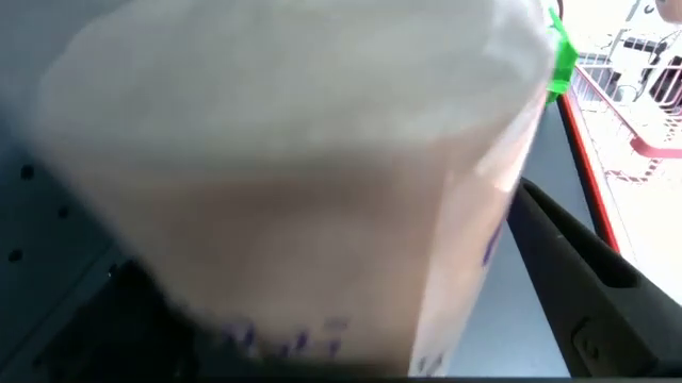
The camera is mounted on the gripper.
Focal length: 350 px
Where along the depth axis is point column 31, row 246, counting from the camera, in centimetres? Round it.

16 centimetres

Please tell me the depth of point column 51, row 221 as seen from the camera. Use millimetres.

166 millimetres

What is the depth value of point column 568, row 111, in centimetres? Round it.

36 centimetres

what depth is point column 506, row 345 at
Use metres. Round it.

0.20 metres

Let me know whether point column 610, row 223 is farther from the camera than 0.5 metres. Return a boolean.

False

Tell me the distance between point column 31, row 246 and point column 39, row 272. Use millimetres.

14 millimetres

